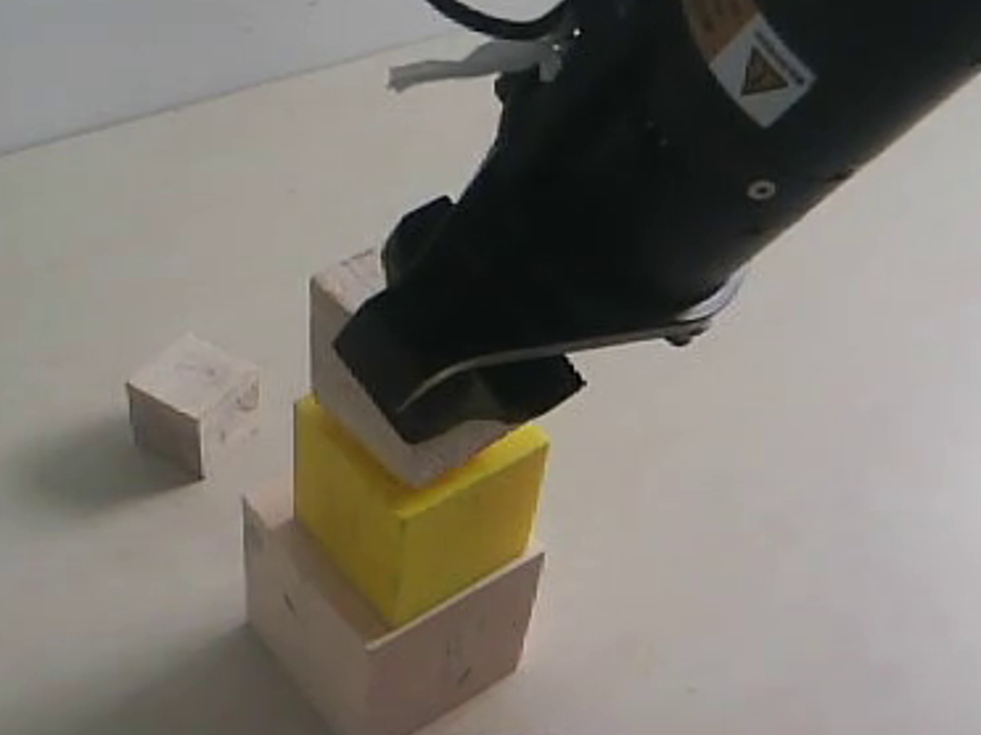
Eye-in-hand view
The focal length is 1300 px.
Ignore everything else; how wide is the tiny pale wood cube at pixel (194,400) in centimeters? Number only.
Answer:
5.6
Checking: how far is the tiny pale wood cube at pixel (194,400) from my camera right now in centimeters? Number only.
Answer:
54.9
